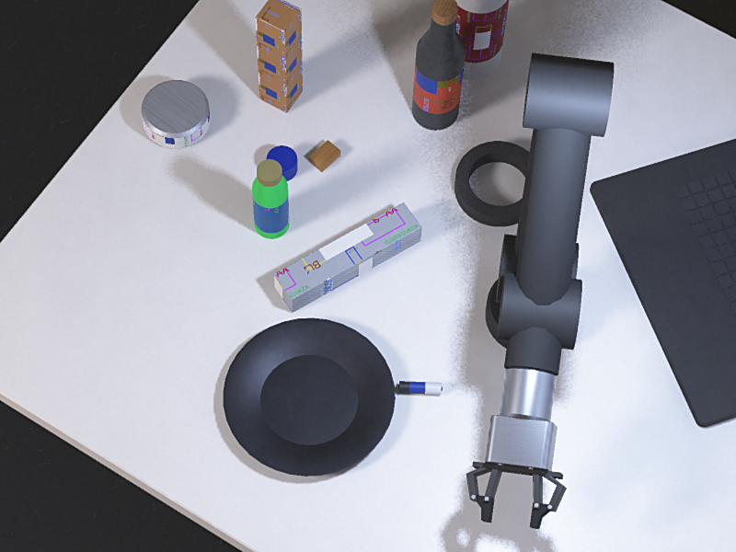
**Question:** What's the distance to the can at pixel (176,114) from the camera position? Reply in plain English.
**Answer:** It's about 2.50 metres away.

**Question:** how far away is the bottle at pixel (270,201) from the camera in this shot
Reply in plain English.
**Answer:** Maybe 2.38 metres.

**Question:** Find the distance between the surface at (722,402) and the camera. Reply in plain English.
**Answer:** Close to 2.36 metres.

**Question:** Tell me how far into the scene the surface at (341,242) sits, measured from the camera. Reply in plain English.
**Answer:** Approximately 2.42 metres.

**Question:** Does the camera see the surface at (540,429) from a shorter distance than the surface at (499,55)? (yes/no)
**Answer:** yes

**Question:** In this photo, does the surface at (626,267) lie less than 1 metre from the point the shot was taken from? (yes/no)
**Answer:** no

